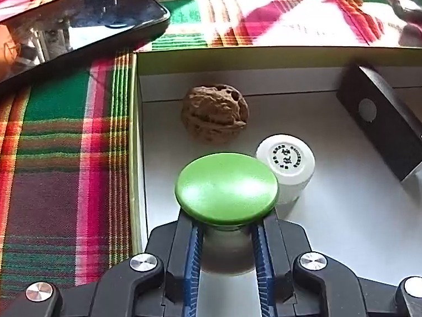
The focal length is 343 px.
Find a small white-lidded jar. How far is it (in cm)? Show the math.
Location: (286, 165)
Opposite edges: (276, 134), (300, 194)
Size in pixels = √((300 − 276)² + (194 − 134)²) = 65 px
Physical size ≈ 2.9 cm
Distance from the camera = focal length × physical size ÷ size in pixels = 343 × 2.9 ÷ 65 = 15.3 cm
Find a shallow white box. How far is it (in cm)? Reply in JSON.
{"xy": [391, 248], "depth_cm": 13.9}
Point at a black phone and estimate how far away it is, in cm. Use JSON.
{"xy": [52, 39], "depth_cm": 19.7}
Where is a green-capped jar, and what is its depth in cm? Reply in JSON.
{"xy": [226, 188], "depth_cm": 10.5}
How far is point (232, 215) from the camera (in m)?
0.096
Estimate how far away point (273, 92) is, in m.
0.192
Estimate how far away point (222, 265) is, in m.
0.104
